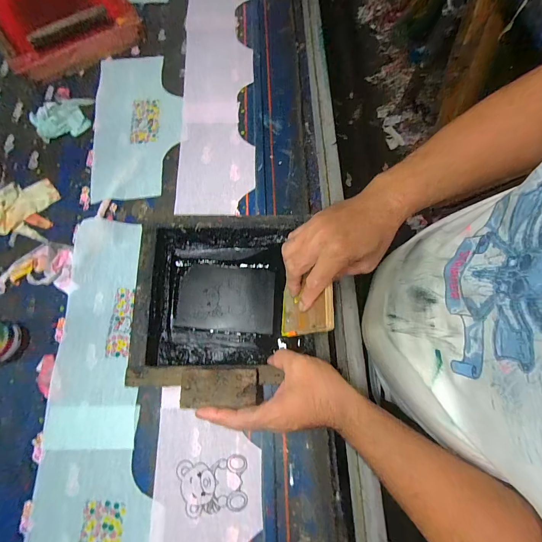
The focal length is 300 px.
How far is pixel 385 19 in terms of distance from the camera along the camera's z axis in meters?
2.052

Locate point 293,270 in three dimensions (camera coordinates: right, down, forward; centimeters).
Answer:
(2.7, -0.1, 36.5)

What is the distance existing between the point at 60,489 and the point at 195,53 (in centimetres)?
76.7

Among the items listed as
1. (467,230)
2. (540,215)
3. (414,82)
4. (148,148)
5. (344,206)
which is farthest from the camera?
(414,82)

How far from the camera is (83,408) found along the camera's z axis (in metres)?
0.413

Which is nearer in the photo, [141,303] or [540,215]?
[540,215]

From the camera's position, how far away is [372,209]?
1.135ft

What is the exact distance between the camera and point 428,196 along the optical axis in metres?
0.341

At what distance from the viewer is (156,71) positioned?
60.3 cm

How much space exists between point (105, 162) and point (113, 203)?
0.088 metres

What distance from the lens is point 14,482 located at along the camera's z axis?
39.1cm

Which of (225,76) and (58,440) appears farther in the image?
(225,76)

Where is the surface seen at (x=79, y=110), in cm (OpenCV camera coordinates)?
(-35.4, -29.7, 56.0)

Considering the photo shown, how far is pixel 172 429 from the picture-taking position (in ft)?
1.321

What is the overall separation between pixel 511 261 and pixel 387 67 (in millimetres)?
2159

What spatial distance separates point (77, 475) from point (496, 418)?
47.7 centimetres

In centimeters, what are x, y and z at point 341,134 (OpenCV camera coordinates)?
(43.0, -83.0, 183.9)

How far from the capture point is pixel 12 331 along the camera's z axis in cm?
42.0

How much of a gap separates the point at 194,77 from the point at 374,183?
457 millimetres

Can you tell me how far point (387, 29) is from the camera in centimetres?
202.7

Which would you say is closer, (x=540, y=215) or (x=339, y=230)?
(x=540, y=215)

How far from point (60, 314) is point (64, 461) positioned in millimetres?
199

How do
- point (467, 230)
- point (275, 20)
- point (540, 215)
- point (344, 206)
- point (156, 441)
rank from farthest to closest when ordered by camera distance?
1. point (275, 20)
2. point (156, 441)
3. point (344, 206)
4. point (467, 230)
5. point (540, 215)
